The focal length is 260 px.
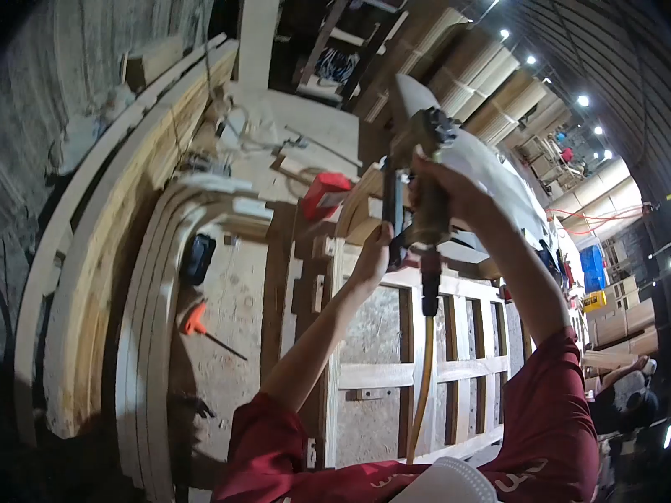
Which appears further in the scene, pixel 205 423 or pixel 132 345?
pixel 205 423

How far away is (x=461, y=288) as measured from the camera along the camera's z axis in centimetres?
67.2

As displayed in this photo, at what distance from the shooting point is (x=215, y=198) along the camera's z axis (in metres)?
0.49

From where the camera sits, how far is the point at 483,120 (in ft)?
5.72

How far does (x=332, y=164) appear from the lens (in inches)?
29.76

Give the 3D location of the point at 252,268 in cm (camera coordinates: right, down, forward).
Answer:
(-17.8, 3.6, 53.5)

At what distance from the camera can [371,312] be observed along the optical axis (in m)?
0.54

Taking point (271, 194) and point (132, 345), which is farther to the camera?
point (271, 194)

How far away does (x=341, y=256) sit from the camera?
1.796 feet

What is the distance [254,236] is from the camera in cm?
56.2

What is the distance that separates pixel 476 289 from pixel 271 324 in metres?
0.60

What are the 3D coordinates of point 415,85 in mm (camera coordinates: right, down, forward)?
(381, -806, 1015)

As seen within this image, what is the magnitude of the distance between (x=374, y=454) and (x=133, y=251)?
650 millimetres

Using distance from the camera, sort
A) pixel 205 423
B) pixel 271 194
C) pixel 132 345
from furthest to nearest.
pixel 271 194 → pixel 205 423 → pixel 132 345

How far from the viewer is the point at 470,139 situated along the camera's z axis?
48.00 inches

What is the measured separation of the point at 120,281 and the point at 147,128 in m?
0.28

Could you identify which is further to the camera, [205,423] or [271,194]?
[271,194]

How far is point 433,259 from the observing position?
0.940 feet

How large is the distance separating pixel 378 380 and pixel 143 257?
1.636ft

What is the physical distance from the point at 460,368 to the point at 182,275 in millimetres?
682

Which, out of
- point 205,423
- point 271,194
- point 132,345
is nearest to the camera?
point 132,345

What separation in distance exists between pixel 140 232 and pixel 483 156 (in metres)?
1.52

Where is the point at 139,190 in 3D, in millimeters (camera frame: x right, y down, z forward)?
(-379, -120, 381)
